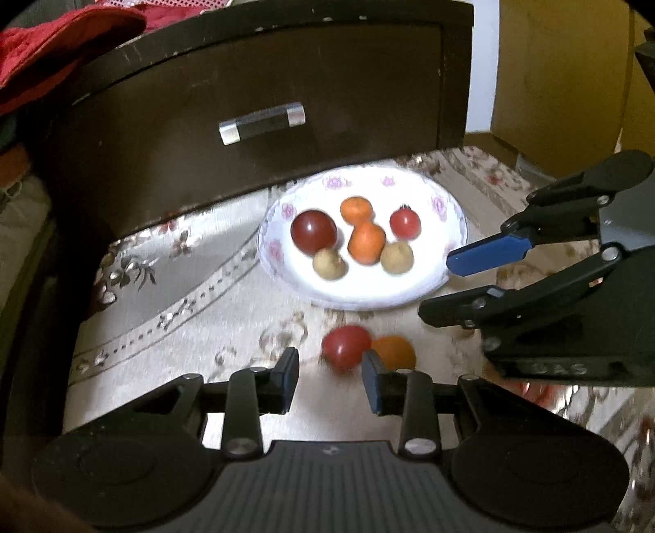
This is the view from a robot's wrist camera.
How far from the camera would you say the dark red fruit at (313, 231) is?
approx. 0.248 metres
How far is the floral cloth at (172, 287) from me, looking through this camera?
approx. 0.274 metres
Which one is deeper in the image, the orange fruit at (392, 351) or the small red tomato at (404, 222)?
the small red tomato
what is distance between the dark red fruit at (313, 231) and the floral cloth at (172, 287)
approx. 0.152 metres
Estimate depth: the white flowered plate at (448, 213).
approx. 0.259 metres
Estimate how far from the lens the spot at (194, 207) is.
approx. 0.340 metres
